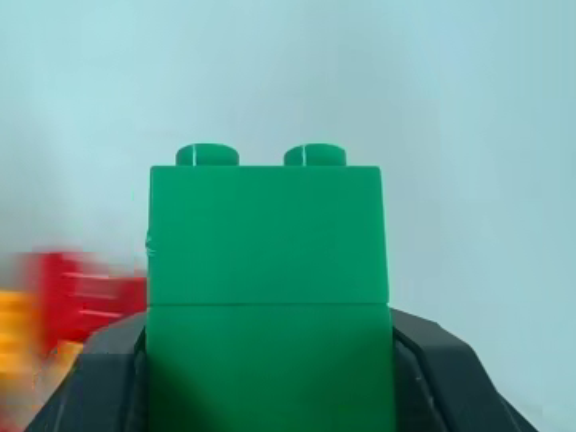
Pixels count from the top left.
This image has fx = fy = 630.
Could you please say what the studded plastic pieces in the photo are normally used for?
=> Building toy structures
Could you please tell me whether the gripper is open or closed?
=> The gripper is closed around the stacked blocks.
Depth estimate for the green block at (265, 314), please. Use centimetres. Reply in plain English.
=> 8.2 centimetres.
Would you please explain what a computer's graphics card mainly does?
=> A graphics card mainly produces the images shown on the computer's display.
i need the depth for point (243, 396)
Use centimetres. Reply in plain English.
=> I'd say 7.9 centimetres.
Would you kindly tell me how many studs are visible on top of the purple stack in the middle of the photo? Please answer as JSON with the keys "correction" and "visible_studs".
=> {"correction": "The stack in the middle is green, not purple.", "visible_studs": 2}
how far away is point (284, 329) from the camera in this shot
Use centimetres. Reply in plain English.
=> About 8.2 centimetres from the camera.
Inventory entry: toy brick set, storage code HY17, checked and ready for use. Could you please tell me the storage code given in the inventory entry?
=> The storage code is HY17.
